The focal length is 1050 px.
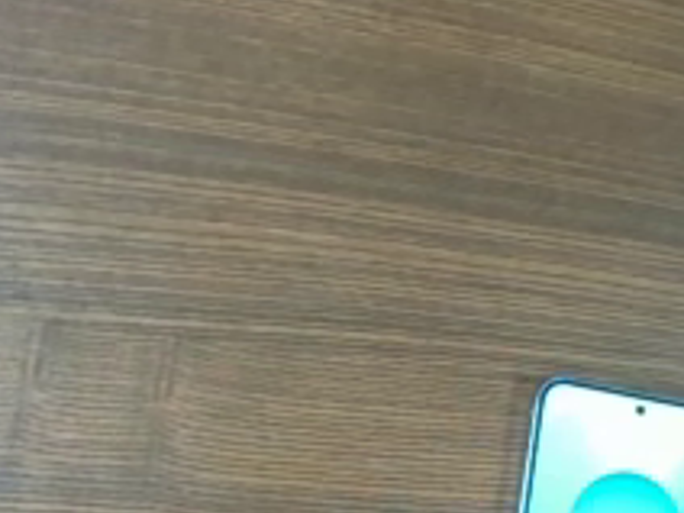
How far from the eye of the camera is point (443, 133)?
353mm

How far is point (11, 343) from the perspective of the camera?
31.8 cm

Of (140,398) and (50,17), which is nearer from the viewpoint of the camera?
(140,398)

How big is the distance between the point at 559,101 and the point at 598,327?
8.1cm

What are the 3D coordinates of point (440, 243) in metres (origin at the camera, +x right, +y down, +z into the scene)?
(0.033, -0.004, 0.343)

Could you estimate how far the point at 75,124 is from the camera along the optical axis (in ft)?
1.102

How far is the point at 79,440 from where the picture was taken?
0.313 metres

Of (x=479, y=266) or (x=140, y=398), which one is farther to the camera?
(x=479, y=266)

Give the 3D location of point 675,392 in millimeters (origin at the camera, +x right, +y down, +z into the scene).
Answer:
(114, 46, 342)

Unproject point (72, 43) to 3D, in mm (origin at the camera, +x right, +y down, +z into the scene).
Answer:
(-80, -64, 342)

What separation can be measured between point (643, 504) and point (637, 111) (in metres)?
0.140

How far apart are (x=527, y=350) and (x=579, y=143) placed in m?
0.076

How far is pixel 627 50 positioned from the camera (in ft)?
1.219

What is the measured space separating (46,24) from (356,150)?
0.100m

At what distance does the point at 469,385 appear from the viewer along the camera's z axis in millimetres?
333

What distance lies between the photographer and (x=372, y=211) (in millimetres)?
343

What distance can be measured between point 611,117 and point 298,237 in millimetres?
120

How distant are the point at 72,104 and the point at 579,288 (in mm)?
169

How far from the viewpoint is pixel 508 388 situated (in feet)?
1.096

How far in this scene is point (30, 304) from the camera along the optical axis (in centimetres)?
32.1
